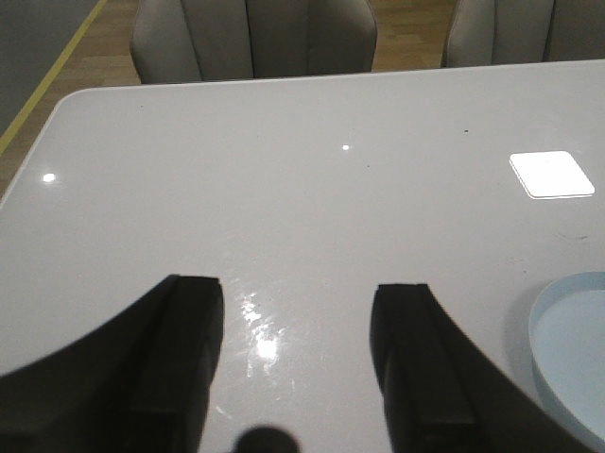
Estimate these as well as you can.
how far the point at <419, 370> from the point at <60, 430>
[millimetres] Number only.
56
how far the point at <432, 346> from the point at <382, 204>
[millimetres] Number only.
489
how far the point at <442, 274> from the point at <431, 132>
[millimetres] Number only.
256
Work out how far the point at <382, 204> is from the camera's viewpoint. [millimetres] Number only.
571
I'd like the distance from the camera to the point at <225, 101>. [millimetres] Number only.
753
